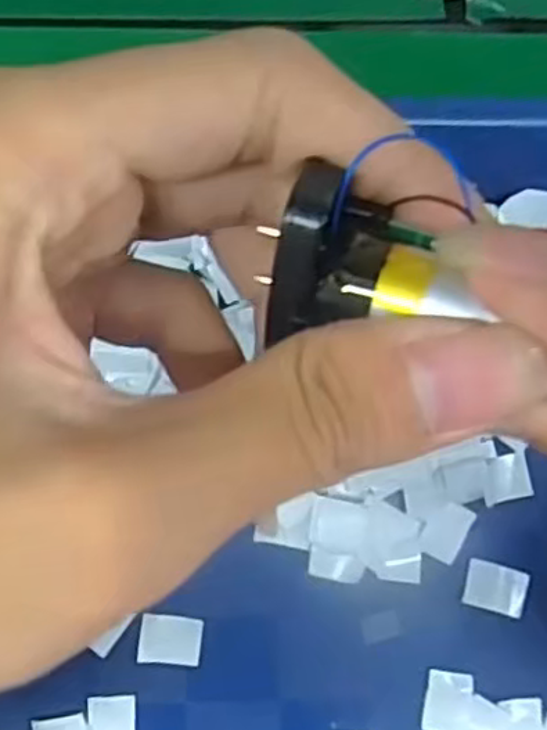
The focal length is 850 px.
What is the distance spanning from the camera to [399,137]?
11.7cm

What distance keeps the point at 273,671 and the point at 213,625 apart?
2.5 centimetres

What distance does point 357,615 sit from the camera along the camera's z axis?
0.292 m

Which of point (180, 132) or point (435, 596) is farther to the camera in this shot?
point (435, 596)

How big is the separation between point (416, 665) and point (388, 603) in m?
0.023

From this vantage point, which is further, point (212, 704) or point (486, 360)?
point (212, 704)

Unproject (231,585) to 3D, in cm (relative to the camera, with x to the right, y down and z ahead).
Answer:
(-1.4, 7.2, 28.7)

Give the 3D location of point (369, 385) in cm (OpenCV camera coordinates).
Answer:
(1.2, 0.3, 11.2)

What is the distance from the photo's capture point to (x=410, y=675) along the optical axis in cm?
29.6

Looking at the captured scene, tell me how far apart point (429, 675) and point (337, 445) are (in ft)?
0.698

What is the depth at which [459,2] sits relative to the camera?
30.5 centimetres

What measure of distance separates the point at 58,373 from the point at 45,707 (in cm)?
20.9

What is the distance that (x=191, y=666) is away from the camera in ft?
0.942

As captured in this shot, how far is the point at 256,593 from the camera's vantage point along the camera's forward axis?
0.288 m

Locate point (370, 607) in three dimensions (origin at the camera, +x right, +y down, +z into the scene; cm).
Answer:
(3.2, 8.1, 29.3)

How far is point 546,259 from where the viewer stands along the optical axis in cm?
10.6

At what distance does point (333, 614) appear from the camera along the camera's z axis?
0.291 metres

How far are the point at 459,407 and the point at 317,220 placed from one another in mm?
31

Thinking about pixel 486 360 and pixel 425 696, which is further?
pixel 425 696

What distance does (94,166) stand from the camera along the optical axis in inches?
4.25
